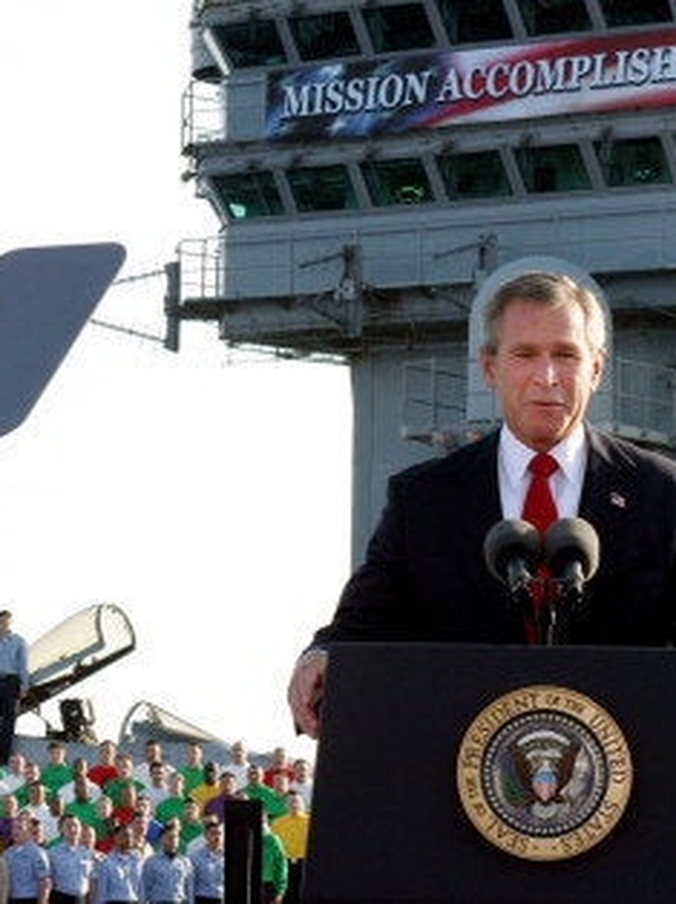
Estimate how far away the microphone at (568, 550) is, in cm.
518.0
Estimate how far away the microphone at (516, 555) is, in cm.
519.5
